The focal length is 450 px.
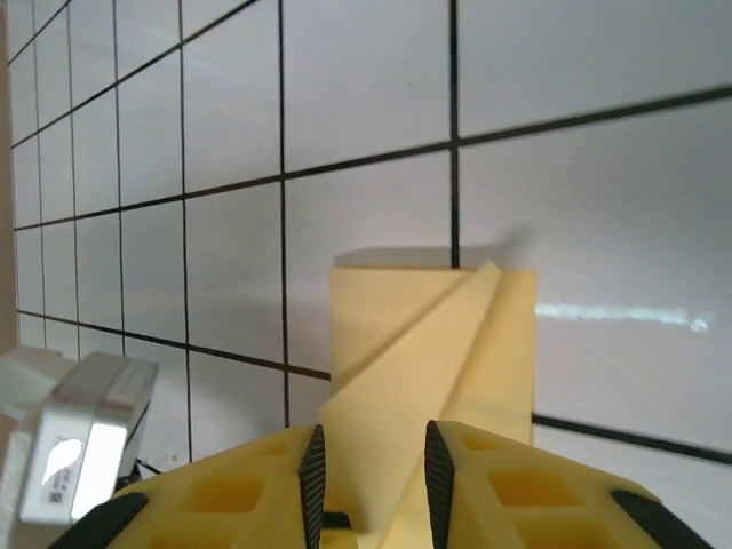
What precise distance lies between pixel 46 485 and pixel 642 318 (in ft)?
0.593

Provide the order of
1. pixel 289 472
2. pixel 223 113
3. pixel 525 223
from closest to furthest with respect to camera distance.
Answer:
pixel 289 472
pixel 525 223
pixel 223 113

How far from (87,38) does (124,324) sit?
25.2cm

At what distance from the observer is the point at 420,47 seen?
0.590ft

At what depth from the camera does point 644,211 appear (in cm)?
13.3

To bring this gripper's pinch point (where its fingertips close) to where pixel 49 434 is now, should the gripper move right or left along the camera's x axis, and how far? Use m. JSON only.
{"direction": "left", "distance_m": 0.091}

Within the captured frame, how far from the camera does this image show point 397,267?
19.1 centimetres

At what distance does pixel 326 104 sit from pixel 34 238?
46.3cm

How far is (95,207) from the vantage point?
393mm

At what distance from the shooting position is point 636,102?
134 millimetres

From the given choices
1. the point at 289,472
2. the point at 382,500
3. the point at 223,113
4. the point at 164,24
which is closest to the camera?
the point at 289,472

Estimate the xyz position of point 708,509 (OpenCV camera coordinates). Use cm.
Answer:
(9.7, 6.5, 12.6)

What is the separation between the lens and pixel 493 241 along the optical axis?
164 mm

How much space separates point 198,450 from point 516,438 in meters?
0.222

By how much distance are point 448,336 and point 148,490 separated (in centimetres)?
12.9

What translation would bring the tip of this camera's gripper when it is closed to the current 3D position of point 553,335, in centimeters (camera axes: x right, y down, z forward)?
(6.1, -1.5, 5.8)

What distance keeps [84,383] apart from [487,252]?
140 millimetres

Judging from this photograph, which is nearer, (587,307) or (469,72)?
(587,307)

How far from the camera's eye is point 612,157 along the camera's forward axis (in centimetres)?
13.8

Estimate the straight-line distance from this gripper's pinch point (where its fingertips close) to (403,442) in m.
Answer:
0.103

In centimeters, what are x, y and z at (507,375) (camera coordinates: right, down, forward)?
(5.1, 3.5, 16.2)

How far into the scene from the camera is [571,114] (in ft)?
0.477

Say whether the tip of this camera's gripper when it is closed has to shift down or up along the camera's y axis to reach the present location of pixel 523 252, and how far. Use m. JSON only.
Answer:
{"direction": "up", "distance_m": 0.044}

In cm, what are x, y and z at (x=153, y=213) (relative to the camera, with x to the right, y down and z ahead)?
(-15.3, -4.8, 32.6)

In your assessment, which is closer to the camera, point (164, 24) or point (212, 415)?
point (212, 415)

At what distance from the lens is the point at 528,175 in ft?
0.507

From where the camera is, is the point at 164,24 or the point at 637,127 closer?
the point at 637,127
